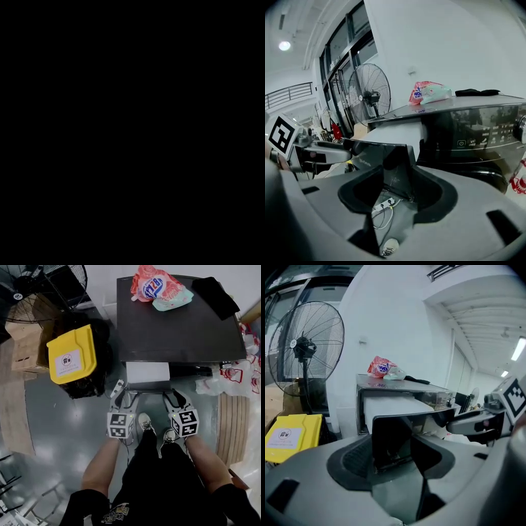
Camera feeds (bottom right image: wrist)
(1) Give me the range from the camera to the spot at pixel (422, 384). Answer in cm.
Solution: 52.0 cm
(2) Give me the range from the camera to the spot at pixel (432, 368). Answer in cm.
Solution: 138.2 cm
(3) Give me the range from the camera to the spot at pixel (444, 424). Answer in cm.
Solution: 13.7 cm
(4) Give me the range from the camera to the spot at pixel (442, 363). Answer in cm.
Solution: 149.5 cm
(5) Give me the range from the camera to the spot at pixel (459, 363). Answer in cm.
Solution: 226.2 cm
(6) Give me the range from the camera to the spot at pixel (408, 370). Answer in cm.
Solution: 113.4 cm
